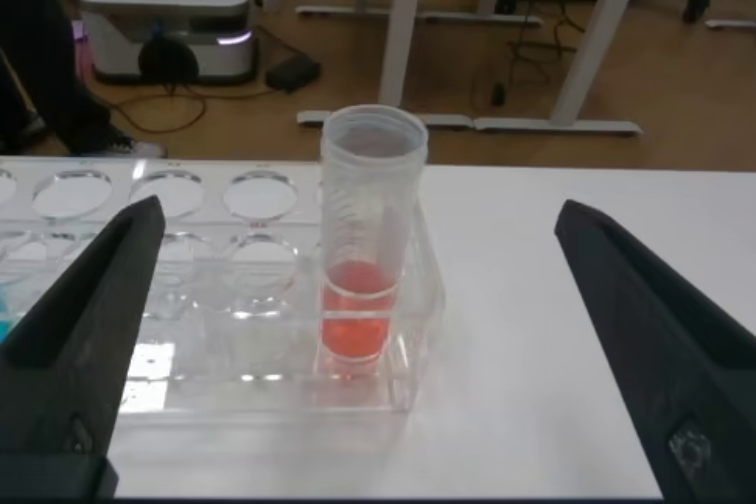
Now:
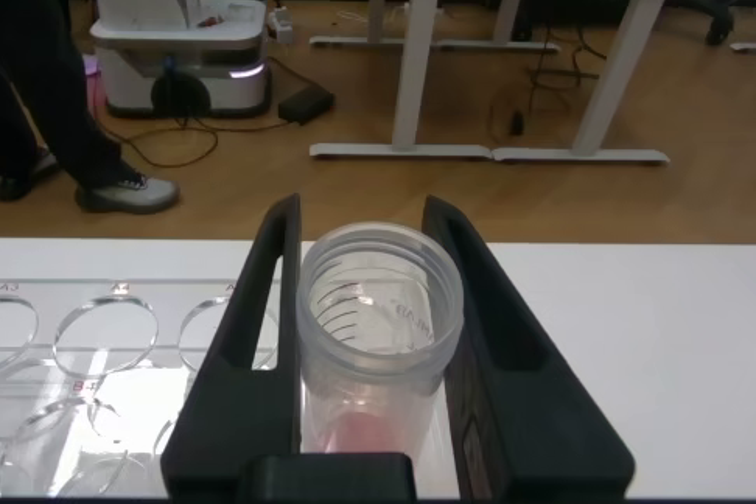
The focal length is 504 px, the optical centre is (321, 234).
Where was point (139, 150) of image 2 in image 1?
[127, 115]
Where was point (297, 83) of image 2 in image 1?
[284, 51]
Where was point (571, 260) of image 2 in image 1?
[530, 180]
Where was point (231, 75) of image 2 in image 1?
[218, 41]
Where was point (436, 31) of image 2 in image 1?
[421, 3]
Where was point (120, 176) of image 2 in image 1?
[109, 139]
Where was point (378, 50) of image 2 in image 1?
[364, 20]
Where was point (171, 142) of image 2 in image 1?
[160, 108]
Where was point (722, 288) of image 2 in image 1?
[651, 202]
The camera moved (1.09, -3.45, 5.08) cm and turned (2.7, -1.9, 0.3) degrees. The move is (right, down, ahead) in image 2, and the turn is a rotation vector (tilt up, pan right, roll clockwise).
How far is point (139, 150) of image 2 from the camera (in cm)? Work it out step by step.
Match in image 1: (127, 115)
Lens distortion: small
Corrected for the turn = (127, 115) rotated by (-2.7, 1.9, -0.3) degrees = (147, 142)
Shift in x = 147 - 139 = 8 px, too small to triangulate
Depth ≈ 163.8 cm
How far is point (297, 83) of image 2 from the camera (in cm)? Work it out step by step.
Match in image 1: (284, 51)
Lens distortion: small
Corrected for the turn = (284, 51) rotated by (-2.7, 1.9, -0.3) degrees = (300, 78)
Shift in y = 78 - 83 = -5 px, too small to triangulate
Depth ≈ 203.2 cm
